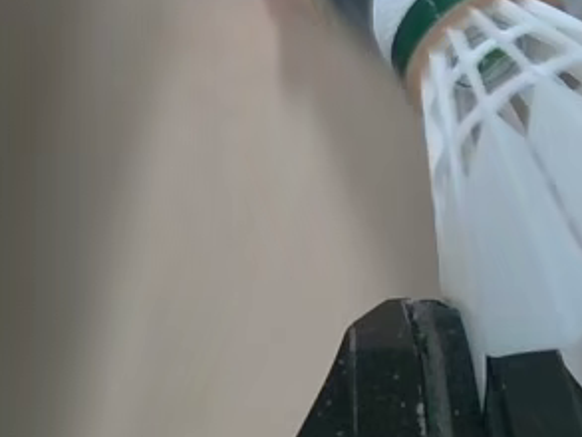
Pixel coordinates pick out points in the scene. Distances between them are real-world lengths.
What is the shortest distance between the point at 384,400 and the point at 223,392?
0.427ft

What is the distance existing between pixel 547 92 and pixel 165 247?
127mm

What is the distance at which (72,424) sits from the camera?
181 mm

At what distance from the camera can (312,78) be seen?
0.803ft

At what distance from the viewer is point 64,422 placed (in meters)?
0.18

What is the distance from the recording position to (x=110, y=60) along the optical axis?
0.23 meters

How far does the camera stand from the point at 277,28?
0.821ft

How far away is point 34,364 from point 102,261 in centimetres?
3.0

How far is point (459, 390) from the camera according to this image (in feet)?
0.22

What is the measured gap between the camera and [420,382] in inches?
2.70

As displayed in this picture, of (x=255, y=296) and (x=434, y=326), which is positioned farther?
(x=255, y=296)

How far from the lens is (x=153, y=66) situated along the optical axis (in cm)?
23.2

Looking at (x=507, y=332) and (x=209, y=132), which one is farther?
(x=209, y=132)

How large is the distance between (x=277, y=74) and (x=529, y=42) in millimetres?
137

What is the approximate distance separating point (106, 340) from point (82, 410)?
0.058 feet

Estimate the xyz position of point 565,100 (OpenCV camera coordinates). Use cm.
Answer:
(3.6, -1.6, 10.0)

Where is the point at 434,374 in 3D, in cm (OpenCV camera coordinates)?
(1.3, 1.4, 7.0)

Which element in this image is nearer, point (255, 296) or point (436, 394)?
point (436, 394)

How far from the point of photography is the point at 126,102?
22.5 cm

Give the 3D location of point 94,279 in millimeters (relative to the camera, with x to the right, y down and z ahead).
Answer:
(-49, 15, 198)

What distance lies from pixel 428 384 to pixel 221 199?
15.3 cm
